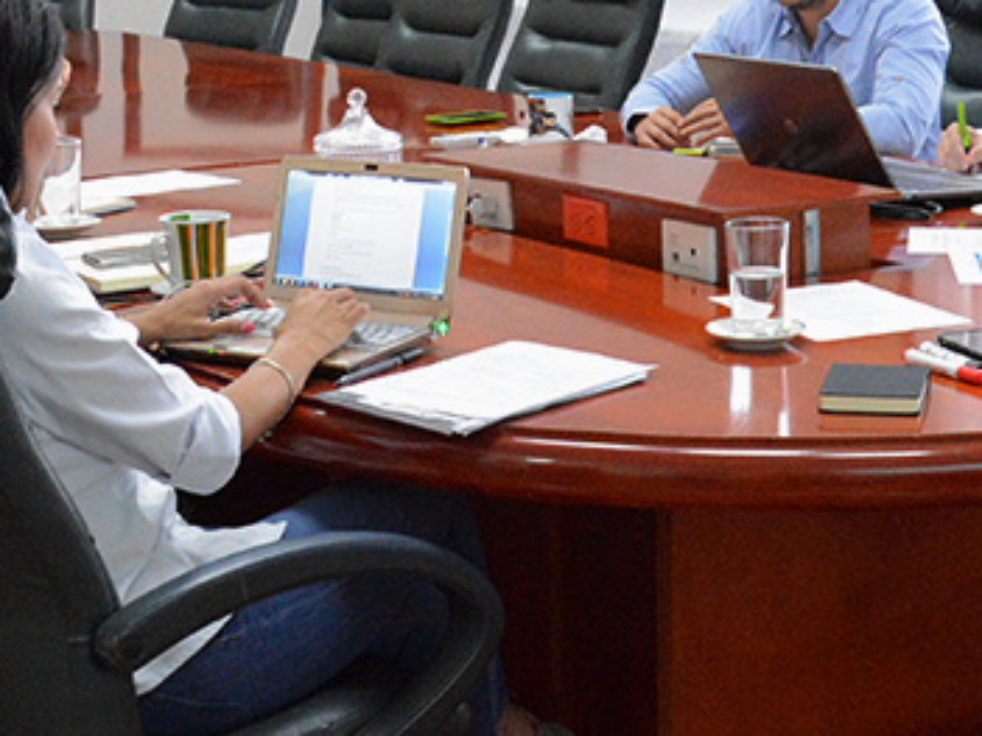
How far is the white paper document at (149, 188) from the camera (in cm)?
342.4
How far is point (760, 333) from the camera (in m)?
2.223
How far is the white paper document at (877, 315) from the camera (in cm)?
236.3
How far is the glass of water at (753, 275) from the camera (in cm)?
233.2
